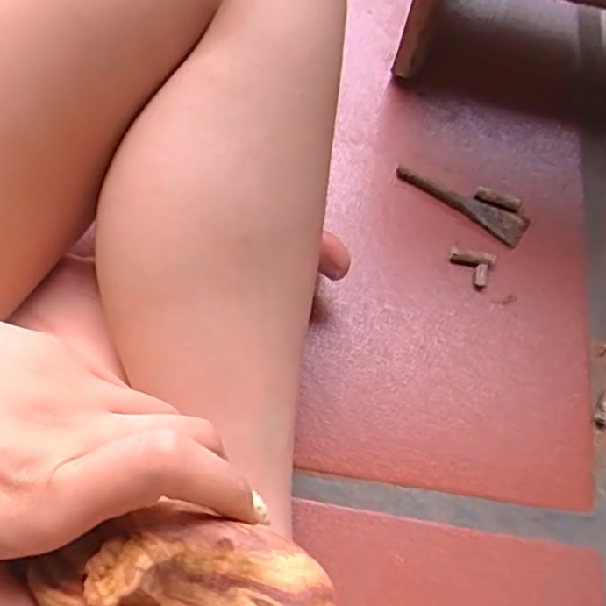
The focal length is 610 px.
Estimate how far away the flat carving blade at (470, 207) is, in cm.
43.7
